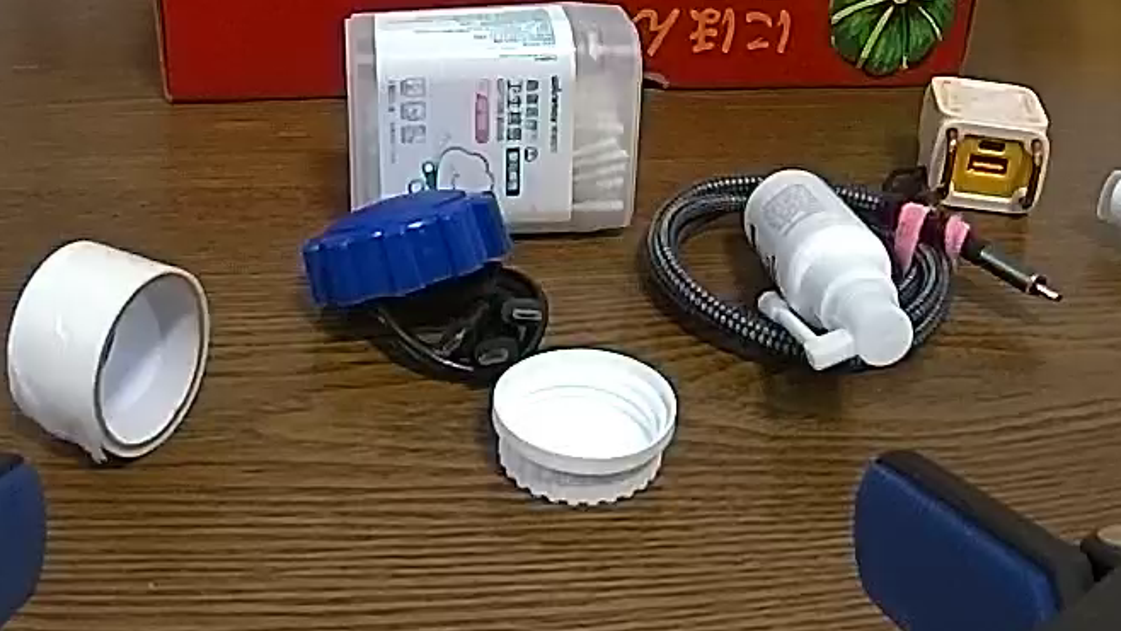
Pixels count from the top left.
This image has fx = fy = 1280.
> Tap the white tape roll on its side nearest the cream charger cube seen at (985, 150). Does it scoot left or right as the camera sees it?
Left.
> In the image, which direction should the white spray bottle seen at (823, 270) be nudged to increase its distance from the white tape roll, left or right?
Right.
> If the blue cap seen at (411, 249) were mistakenly moved to exactly where the cream charger cube seen at (985, 150) is, would it shift to the right or left?
Right.
> In pixel coordinates, is x of the blue cap seen at (411, 249) minus x of the white lid positive or negative?
Negative.
> If this photo were mirrored horizontally, would the white spray bottle seen at (823, 270) appear to the left or right of the white lid?
Left.
